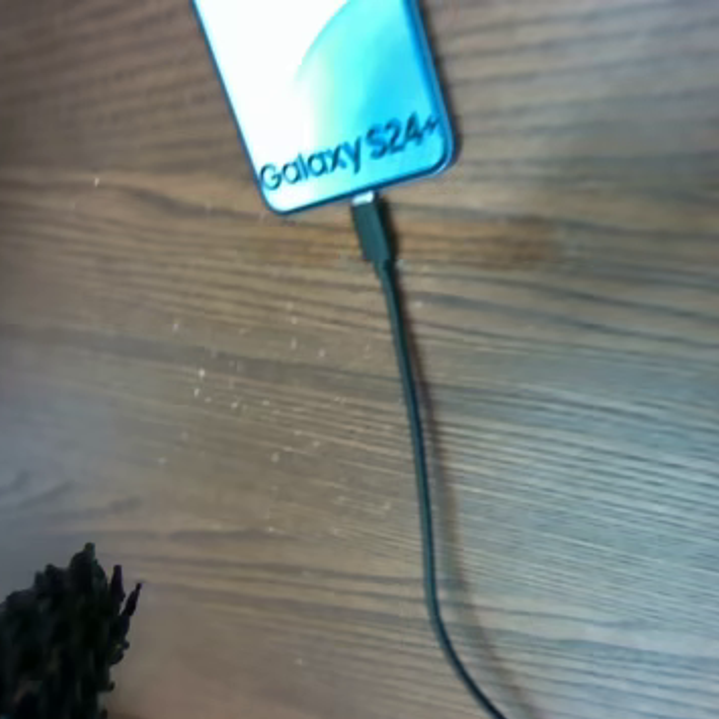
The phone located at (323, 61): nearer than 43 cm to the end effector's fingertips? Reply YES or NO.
YES
